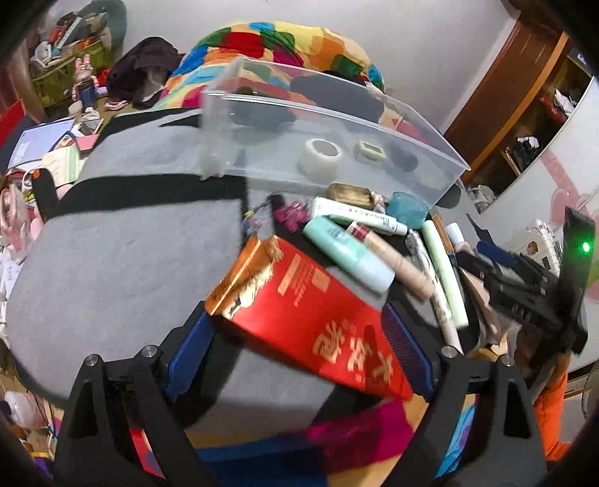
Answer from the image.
Between pixel <478, 165> and pixel <178, 404>, how far is it?
1) 167.6cm 2) 103.6cm 3) 64.0cm 4) 39.5cm
1)
Depth order question: does pixel <478, 165> come after pixel <204, 286> going away from the camera?
1) Yes 2) No
1)
What's the distance from my viewpoint to pixel <178, 404>?
1) 5.0cm 2) 8.2cm
2)
From the camera's point of view, is pixel <280, 82> more than 50cm away?
1) No 2) Yes
1)
